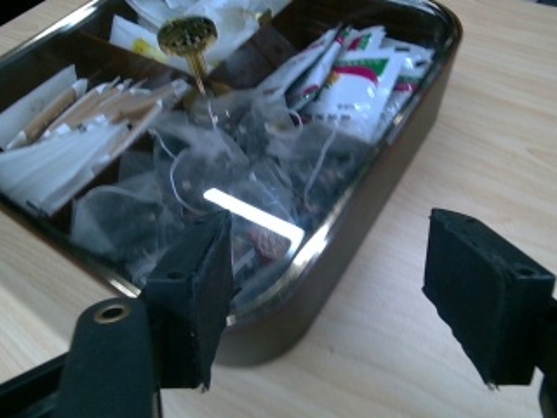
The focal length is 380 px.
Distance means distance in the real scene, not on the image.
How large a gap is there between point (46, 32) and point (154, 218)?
0.588 ft

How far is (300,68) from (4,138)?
19.5cm

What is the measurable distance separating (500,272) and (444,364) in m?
0.134

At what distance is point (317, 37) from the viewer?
30.6cm

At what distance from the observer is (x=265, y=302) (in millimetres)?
142

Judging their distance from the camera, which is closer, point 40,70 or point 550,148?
point 550,148

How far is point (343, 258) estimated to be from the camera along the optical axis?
0.642 feet

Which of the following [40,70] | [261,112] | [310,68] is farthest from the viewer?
[40,70]

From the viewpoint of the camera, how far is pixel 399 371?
0.180m

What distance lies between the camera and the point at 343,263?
0.202 m

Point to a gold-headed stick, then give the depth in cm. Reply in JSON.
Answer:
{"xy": [188, 35], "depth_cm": 20.8}

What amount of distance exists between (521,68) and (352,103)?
170 millimetres

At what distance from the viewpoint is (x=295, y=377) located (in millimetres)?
184

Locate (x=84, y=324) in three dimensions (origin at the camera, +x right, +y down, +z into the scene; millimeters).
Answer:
(-32, 19, 64)

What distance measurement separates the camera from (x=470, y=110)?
27.0 cm

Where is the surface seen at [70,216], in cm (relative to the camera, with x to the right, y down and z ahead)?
(-10.4, 0.4, 19.3)

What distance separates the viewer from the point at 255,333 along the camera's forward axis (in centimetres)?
15.0

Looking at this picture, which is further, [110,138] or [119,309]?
[110,138]
